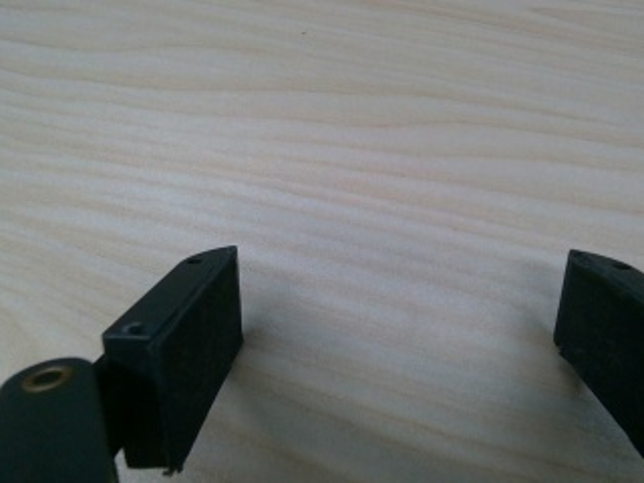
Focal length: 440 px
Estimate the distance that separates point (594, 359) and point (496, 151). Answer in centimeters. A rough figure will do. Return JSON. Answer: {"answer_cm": 7}
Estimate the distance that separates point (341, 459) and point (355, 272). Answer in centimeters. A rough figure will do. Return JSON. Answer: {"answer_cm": 4}
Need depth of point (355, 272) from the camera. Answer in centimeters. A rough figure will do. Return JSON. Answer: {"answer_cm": 11}
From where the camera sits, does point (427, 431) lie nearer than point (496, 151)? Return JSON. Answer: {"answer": true}
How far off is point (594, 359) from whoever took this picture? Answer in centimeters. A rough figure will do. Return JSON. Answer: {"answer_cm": 8}
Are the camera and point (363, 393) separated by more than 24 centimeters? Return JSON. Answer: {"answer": false}
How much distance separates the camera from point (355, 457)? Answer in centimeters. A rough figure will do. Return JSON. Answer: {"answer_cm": 9}
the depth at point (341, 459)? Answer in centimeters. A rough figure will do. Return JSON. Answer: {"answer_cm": 9}
